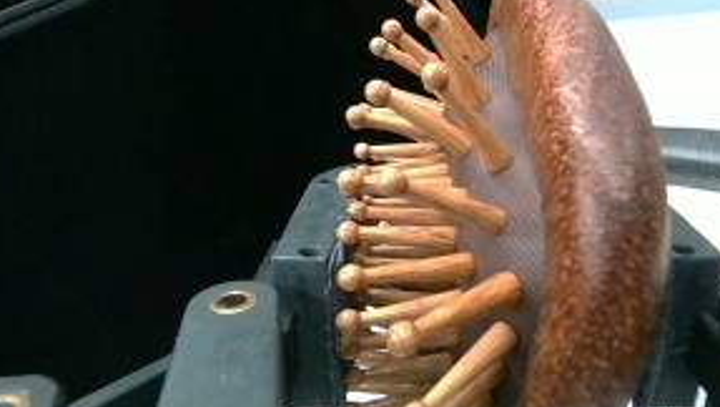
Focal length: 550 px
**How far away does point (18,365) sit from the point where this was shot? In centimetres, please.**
Looks like 115.8 cm.

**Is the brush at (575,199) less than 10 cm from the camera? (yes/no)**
yes

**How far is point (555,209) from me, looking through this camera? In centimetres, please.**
Estimated at 6.4 cm.

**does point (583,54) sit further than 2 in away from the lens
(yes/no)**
yes

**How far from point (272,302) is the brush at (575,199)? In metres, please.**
The distance is about 0.042 m.

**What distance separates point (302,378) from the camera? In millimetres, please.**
The camera is 87 mm from point (302,378).

